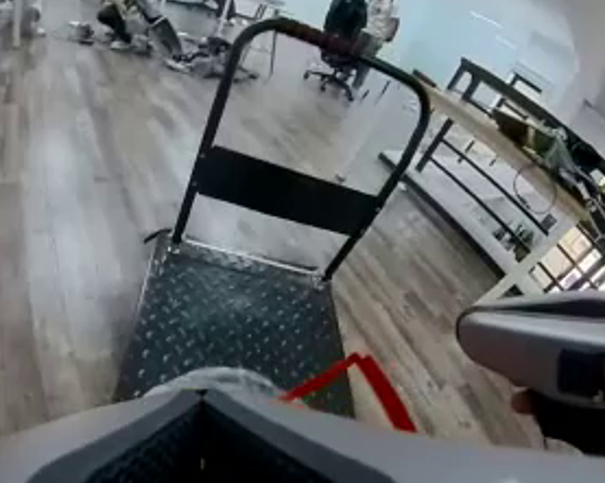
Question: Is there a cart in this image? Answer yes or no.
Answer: Yes.

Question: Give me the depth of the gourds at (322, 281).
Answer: No gourds in view, so I can't say.

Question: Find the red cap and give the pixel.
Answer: I don't see any red cap in this image.

